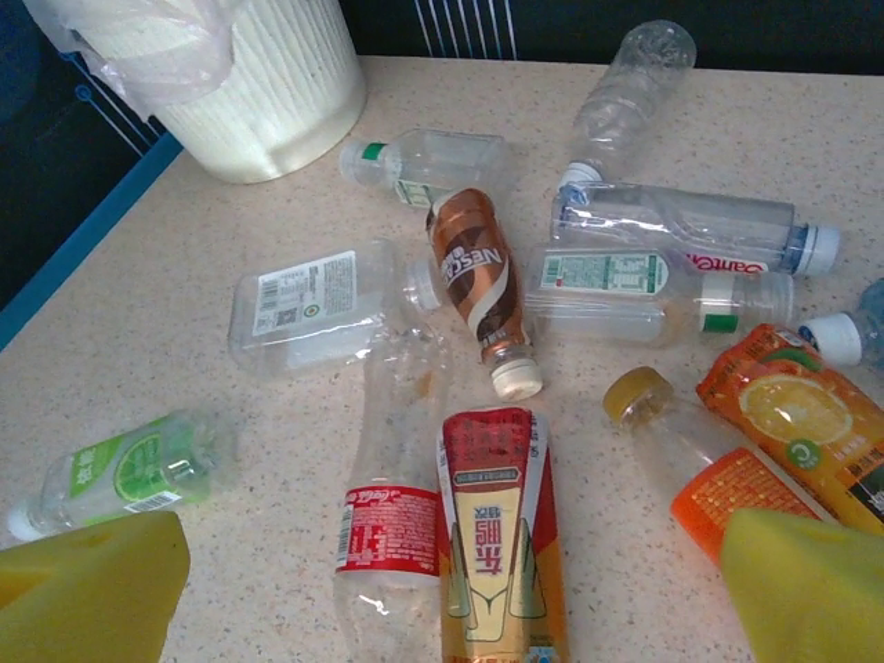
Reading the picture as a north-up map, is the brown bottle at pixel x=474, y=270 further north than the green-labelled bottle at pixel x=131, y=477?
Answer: yes
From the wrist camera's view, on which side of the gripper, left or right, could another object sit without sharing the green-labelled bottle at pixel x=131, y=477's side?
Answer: right
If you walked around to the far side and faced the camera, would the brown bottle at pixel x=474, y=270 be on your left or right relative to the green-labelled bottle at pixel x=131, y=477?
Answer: left
